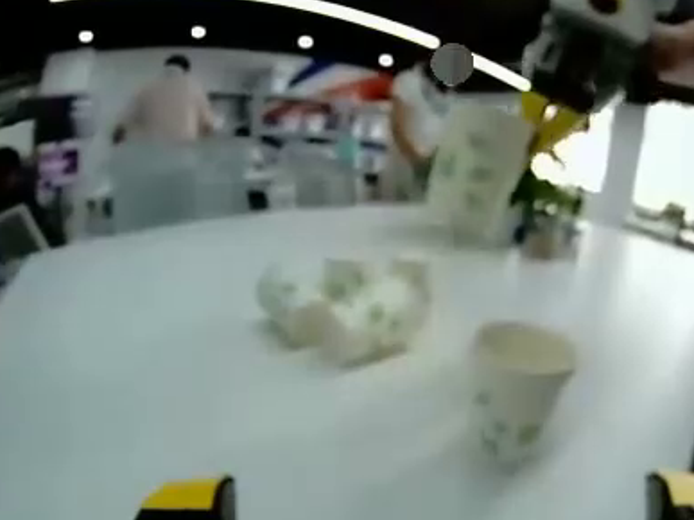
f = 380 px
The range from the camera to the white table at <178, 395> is 30.2 cm.
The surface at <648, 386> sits 30.4 cm from the camera.
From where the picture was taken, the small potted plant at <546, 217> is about 81.3 cm away.
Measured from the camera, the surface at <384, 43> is 523.5 cm away.
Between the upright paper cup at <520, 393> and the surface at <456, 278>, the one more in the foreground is the upright paper cup at <520, 393>.
